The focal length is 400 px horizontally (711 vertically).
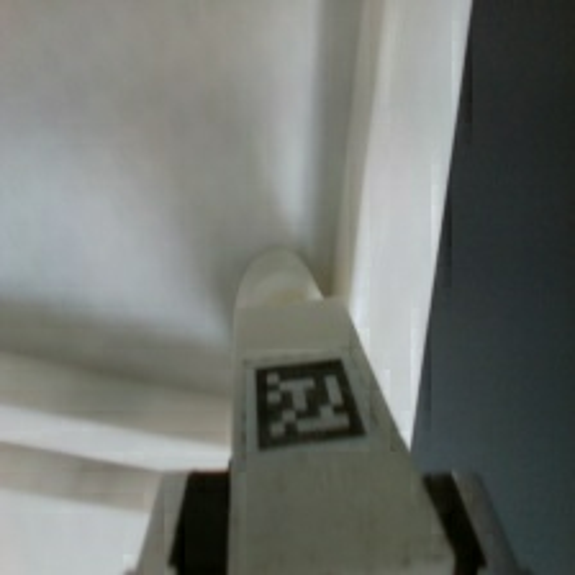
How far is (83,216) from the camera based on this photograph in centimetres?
13.8

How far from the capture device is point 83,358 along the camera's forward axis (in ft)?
0.470

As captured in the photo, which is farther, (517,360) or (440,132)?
(517,360)

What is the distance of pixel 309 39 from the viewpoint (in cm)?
14.1

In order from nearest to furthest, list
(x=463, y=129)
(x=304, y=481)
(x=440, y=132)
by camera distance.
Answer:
(x=304, y=481) → (x=440, y=132) → (x=463, y=129)

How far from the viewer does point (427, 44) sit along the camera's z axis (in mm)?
121

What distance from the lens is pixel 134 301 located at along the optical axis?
144 millimetres

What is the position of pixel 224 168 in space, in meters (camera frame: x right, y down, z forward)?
(-0.024, -0.023, 0.142)

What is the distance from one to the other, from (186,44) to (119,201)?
38 mm

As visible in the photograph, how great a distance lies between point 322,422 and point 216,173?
0.085 metres

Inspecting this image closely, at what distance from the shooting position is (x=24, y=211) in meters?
0.135

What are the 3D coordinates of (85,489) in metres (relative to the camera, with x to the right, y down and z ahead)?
(-0.062, 0.035, 0.124)

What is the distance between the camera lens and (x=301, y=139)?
0.475 feet

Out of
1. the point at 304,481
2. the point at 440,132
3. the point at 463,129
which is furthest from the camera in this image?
the point at 463,129

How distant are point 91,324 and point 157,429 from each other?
0.115ft

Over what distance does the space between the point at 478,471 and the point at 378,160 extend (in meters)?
0.101

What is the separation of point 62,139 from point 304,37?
8.3 centimetres

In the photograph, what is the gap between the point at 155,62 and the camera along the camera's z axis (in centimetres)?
13.5

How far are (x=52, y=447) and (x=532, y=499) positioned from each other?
191 mm

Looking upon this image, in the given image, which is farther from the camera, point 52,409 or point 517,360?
point 517,360

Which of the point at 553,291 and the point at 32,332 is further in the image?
the point at 553,291

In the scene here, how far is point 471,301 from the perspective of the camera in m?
0.165

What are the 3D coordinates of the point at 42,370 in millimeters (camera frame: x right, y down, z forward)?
(-86, 17, 141)
